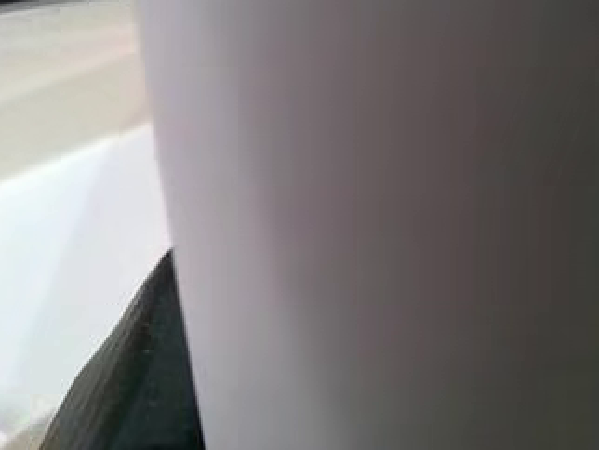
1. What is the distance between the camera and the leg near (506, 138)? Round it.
about 0.05 m
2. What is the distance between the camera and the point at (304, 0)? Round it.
about 0.05 m
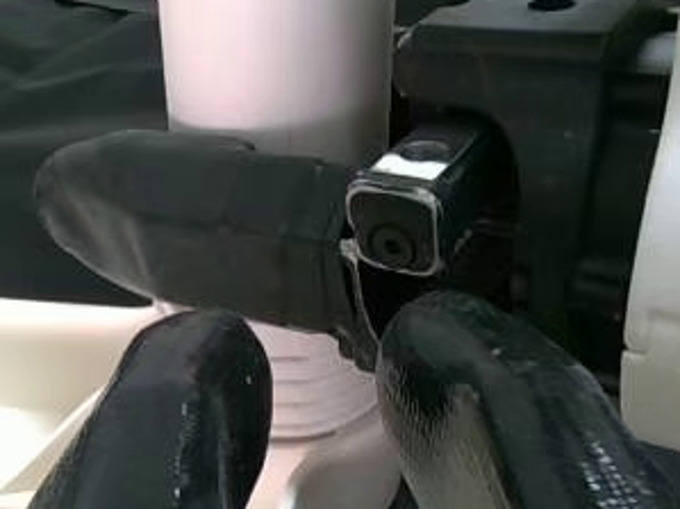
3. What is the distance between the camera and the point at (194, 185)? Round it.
about 0.13 m
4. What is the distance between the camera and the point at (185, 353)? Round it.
about 0.08 m
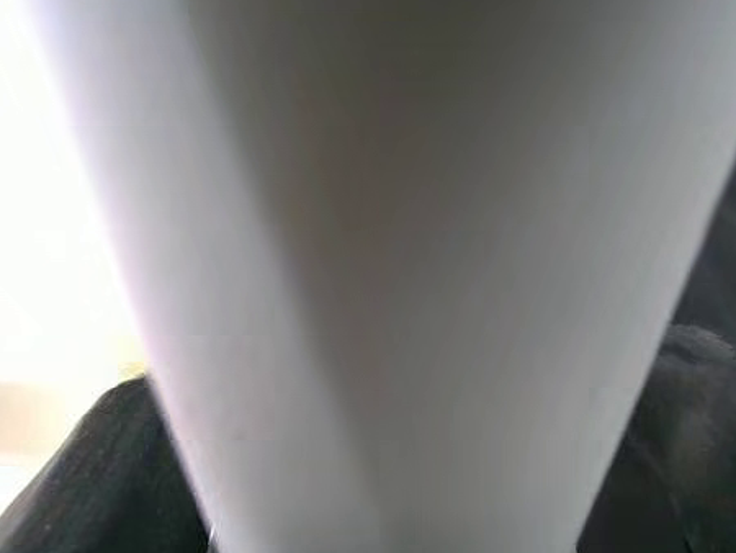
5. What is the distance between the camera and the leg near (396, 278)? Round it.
about 0.05 m
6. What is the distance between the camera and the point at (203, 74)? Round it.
about 0.07 m
